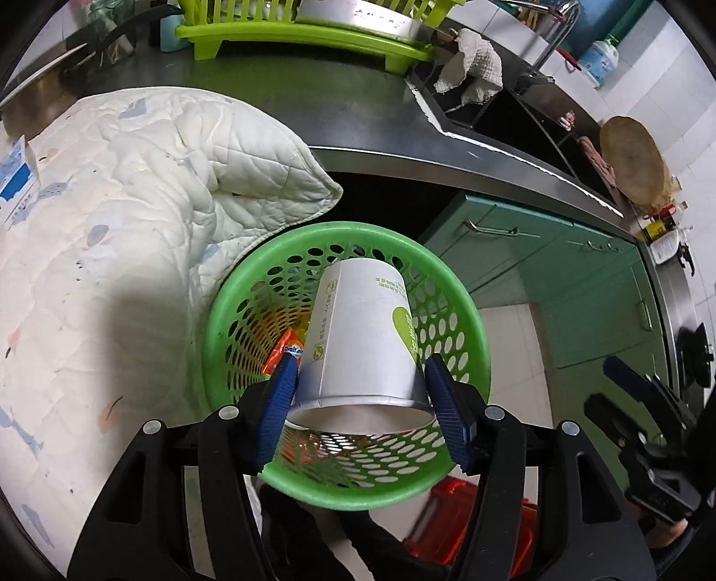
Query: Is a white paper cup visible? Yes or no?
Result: Yes.
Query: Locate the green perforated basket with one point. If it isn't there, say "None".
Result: (x=452, y=286)
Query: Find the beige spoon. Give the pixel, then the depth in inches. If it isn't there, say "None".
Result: None
